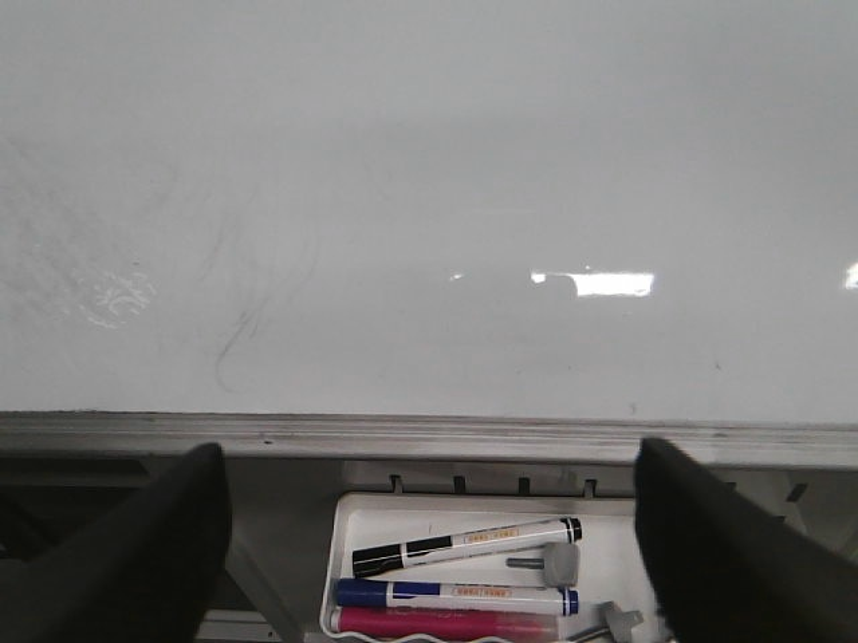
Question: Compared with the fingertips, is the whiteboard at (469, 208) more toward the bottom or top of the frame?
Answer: top

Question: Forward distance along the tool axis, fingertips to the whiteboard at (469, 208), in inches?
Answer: 6.8

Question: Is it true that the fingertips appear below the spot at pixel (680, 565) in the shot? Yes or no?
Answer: no

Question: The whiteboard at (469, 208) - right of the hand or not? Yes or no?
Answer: yes

